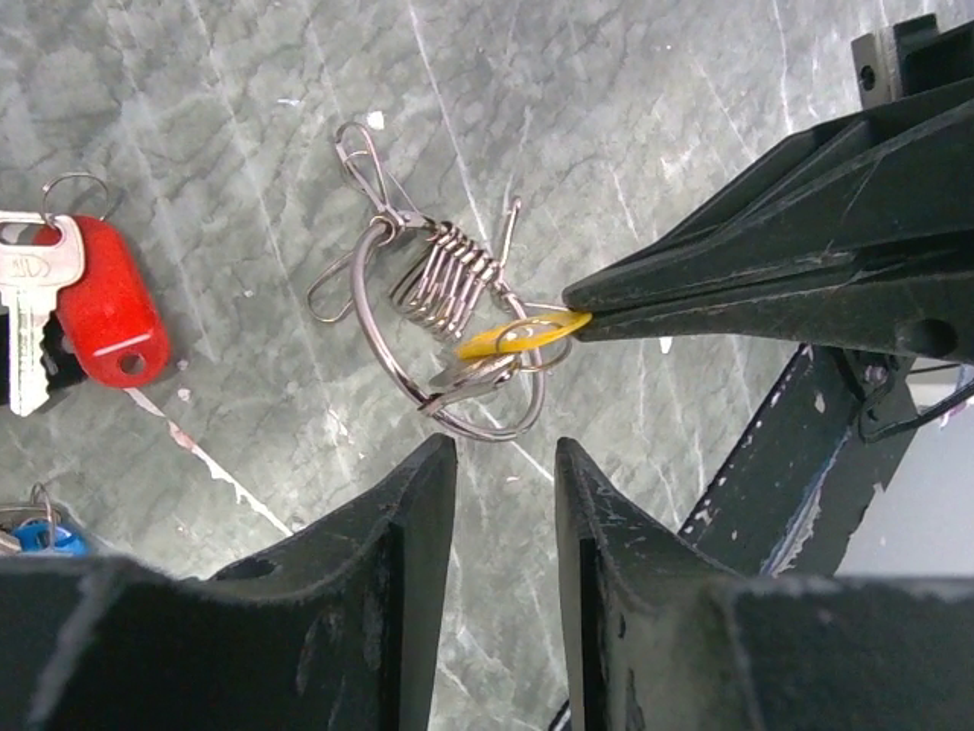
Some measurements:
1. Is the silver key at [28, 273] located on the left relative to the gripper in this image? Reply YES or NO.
YES
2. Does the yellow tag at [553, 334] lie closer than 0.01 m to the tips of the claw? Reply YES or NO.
NO
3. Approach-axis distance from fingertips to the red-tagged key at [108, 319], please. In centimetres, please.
4.0 cm
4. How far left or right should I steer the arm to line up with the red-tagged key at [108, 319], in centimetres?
left by 10.8 cm
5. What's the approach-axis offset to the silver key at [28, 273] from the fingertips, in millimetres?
43 mm
